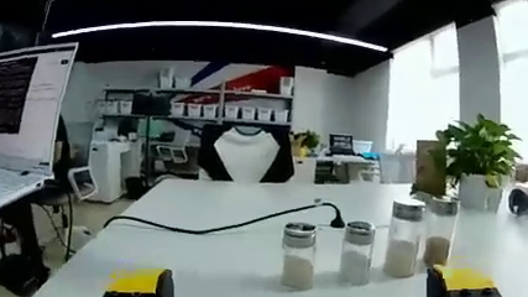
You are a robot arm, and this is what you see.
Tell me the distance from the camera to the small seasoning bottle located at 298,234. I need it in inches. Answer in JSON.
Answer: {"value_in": 12.8}
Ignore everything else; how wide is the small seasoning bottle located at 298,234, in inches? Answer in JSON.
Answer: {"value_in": 1.6}
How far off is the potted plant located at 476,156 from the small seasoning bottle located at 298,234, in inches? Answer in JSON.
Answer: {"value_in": 32.8}
